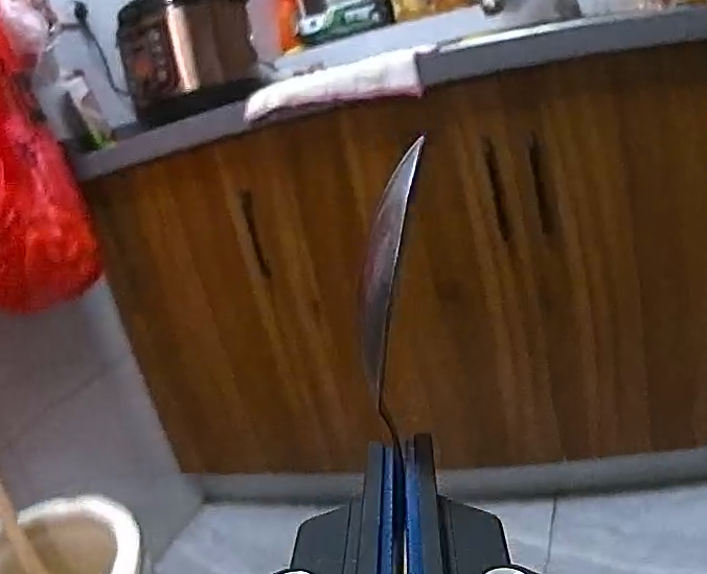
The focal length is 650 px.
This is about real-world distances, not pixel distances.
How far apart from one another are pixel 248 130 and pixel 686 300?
0.73 meters

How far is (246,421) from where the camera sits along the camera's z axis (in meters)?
1.22

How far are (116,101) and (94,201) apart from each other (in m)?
0.26

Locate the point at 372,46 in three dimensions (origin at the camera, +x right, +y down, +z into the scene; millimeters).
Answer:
(39, -562, 1434)

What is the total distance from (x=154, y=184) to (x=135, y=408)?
45.4cm

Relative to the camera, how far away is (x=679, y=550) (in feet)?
2.83

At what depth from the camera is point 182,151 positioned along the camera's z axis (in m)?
1.05

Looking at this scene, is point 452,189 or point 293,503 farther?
point 293,503

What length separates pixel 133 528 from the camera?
0.16 meters

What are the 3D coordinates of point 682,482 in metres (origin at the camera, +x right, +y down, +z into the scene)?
(0.568, 0.340, 0.979)

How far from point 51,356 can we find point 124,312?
0.658 ft

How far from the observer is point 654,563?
2.827 ft

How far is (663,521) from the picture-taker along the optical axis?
93.4 centimetres

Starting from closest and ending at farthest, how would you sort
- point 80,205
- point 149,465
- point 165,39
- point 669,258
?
point 669,258 → point 80,205 → point 165,39 → point 149,465

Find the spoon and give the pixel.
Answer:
(389, 260)

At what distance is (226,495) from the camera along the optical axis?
52.07 inches

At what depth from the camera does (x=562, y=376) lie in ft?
3.21

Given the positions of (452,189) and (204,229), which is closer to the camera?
(452,189)
